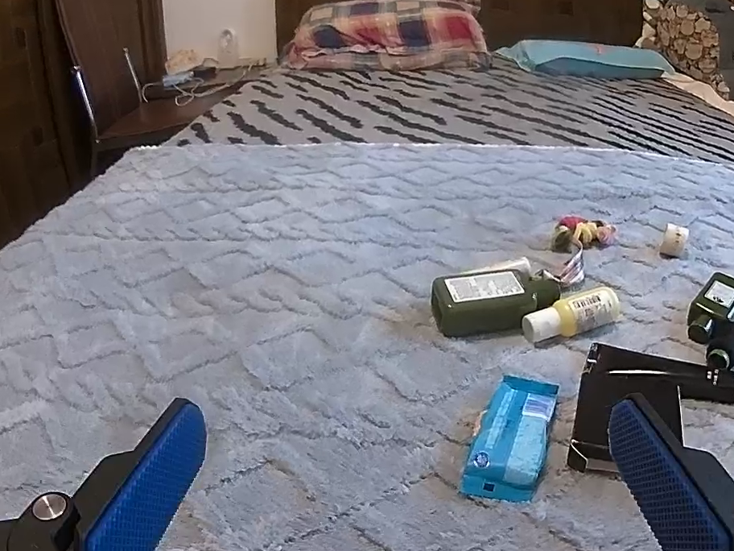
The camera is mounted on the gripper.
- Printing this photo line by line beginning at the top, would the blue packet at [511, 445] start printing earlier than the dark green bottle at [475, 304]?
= no
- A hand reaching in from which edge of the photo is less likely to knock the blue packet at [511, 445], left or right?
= left
